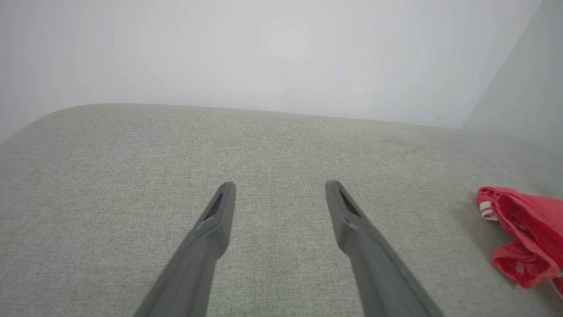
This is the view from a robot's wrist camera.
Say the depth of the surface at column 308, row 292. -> approximately 17.1cm
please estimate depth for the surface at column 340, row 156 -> approximately 31.0cm
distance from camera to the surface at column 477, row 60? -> approximately 60.5cm
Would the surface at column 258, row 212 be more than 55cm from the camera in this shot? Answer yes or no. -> no
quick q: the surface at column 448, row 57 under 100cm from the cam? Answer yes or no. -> yes
